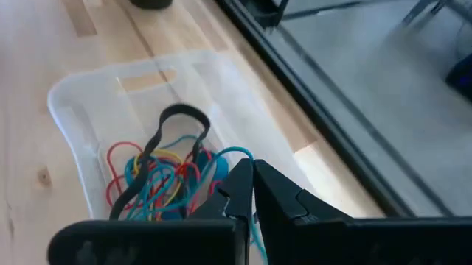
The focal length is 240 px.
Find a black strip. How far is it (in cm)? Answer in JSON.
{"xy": [392, 205], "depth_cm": 24.9}
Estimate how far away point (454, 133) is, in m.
1.70
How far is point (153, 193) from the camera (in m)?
0.20
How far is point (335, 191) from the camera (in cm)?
26.1
